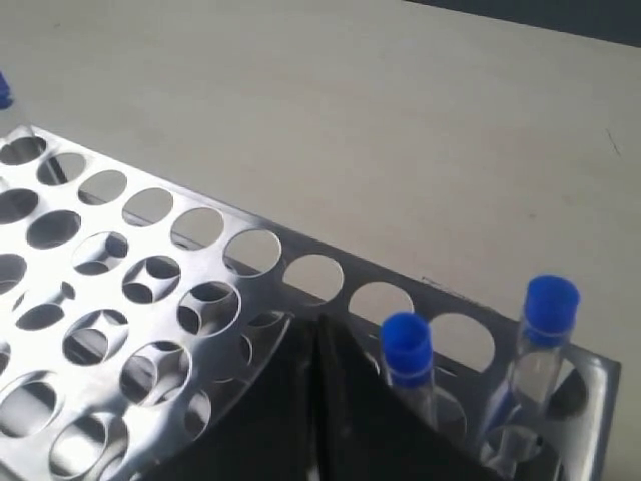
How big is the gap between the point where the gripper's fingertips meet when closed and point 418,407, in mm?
31

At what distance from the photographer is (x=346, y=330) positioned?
0.108m

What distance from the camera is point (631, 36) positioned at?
16.60 inches

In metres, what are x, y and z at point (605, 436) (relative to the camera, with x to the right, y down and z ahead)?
(0.076, 0.057, 0.132)

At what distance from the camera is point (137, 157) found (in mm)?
358

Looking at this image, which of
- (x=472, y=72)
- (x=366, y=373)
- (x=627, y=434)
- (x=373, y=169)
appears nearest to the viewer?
(x=366, y=373)

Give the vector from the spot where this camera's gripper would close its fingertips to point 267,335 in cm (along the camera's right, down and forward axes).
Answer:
(-1.6, 0.6, 4.1)

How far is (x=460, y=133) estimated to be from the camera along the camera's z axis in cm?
35.4

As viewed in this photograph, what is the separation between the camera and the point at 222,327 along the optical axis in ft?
0.529

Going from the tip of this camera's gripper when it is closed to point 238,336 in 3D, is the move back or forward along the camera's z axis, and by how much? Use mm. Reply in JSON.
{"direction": "forward", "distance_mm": 36}

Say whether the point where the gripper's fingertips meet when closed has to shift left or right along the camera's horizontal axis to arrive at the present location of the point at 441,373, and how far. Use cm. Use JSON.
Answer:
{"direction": "right", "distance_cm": 3.6}

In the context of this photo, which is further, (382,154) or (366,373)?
(382,154)

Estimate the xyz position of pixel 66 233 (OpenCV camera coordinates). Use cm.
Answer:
(-10.3, 0.6, 20.4)

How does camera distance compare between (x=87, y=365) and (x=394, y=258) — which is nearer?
(x=87, y=365)

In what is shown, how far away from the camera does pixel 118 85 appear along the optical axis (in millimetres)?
424

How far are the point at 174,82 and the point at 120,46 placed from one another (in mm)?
93

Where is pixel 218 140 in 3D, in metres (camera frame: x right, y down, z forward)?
(-0.074, -0.059, 0.366)

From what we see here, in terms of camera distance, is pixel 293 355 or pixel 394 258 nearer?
pixel 293 355

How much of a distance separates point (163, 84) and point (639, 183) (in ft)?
1.185

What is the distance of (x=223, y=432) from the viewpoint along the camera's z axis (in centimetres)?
7.0

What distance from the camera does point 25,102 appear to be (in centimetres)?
41.6

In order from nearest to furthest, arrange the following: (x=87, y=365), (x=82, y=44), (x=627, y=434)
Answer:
(x=87, y=365) < (x=627, y=434) < (x=82, y=44)

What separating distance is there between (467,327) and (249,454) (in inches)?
8.16

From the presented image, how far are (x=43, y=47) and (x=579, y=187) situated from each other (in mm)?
481

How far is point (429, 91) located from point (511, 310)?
20.0 cm

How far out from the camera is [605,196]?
1.002ft

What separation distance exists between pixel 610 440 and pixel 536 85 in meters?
0.268
